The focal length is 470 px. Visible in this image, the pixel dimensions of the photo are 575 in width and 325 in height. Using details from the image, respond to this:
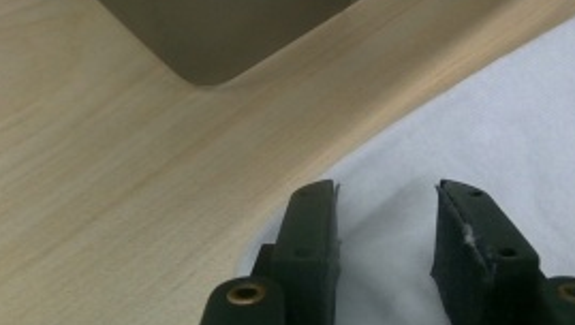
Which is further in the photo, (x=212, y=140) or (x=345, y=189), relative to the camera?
(x=212, y=140)

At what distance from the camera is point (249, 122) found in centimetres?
13.4

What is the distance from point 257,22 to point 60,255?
76mm

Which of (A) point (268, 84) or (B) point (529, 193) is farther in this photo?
(A) point (268, 84)

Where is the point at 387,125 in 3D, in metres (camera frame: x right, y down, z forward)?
(0.029, -0.011, 0.133)

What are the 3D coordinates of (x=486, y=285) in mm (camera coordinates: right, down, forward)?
(30, 19, 66)

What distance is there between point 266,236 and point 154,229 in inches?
1.09

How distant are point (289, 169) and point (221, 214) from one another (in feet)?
0.07

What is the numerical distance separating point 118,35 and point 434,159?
0.10 m

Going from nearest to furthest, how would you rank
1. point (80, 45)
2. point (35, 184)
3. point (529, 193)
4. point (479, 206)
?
point (479, 206)
point (529, 193)
point (35, 184)
point (80, 45)

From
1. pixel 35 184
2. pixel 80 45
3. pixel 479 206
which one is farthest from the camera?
pixel 80 45

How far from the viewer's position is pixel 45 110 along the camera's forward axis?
0.450 feet

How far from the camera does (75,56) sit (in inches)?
5.73

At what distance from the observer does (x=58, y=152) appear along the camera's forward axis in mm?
131

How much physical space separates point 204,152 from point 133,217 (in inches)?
0.96

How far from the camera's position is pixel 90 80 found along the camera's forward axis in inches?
5.58

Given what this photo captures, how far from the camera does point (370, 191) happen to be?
10.3 centimetres

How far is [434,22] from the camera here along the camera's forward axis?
0.493 feet

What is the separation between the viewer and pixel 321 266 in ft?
0.23

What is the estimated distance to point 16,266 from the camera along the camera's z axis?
0.12 m

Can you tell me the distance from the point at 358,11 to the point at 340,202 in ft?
0.26

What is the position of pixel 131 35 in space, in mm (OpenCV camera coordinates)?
(-46, -38, 149)
